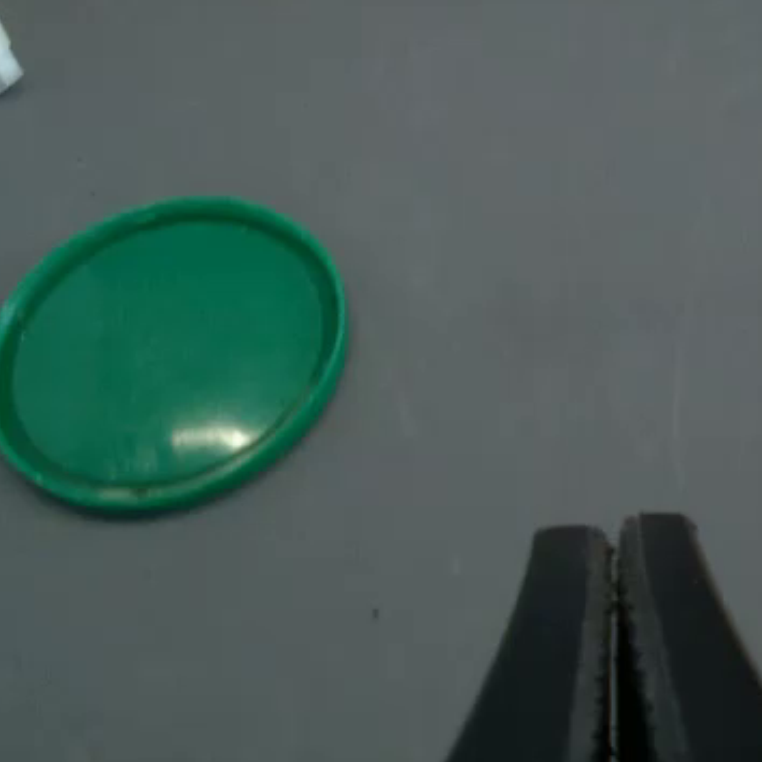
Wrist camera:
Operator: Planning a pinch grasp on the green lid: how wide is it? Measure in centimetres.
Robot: 8.6 cm
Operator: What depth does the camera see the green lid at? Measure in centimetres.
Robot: 32.1 cm
